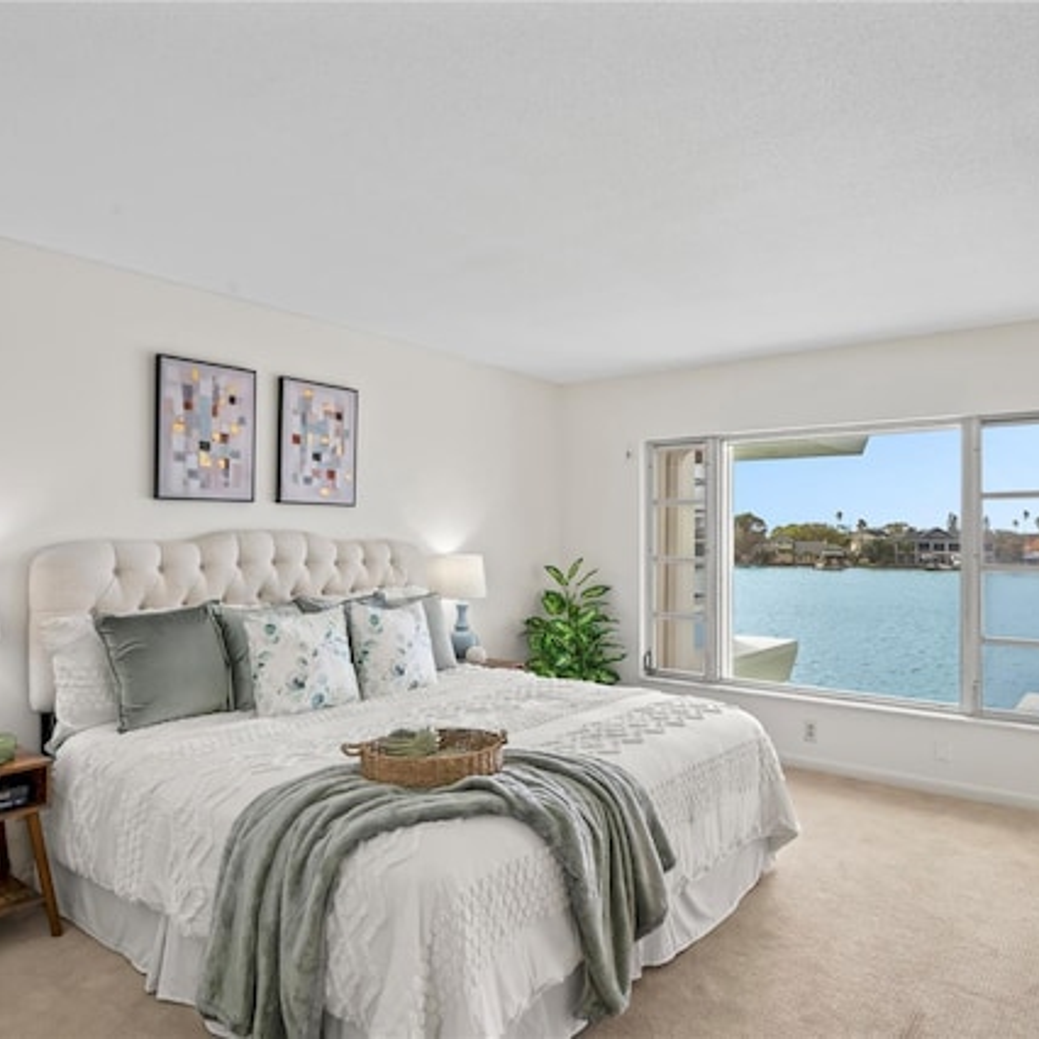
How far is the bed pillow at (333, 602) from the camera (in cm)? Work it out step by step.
Endpoints: (292, 600), (375, 597)
Actual span: about 39.1 cm
Span in the image = sqrt((375 - 292)^2 + (600 - 597)^2) = 83 px
Focal length: about 830 px
Depth = focal length * actual span / span in the image = 830 * 39.1 / 83 = 391.0 cm
